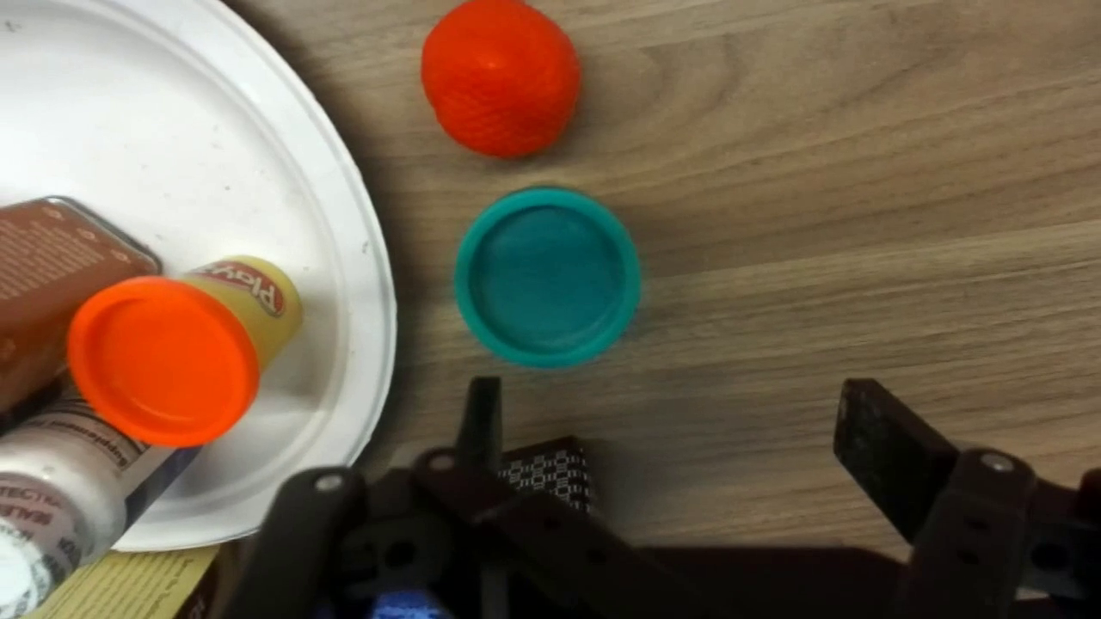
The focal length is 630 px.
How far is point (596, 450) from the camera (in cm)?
25.5
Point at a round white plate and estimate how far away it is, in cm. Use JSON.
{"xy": [166, 125], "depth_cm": 20.7}
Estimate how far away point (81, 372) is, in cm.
17.9
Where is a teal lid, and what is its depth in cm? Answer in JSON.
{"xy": [548, 278], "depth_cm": 17.7}
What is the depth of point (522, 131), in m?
0.173
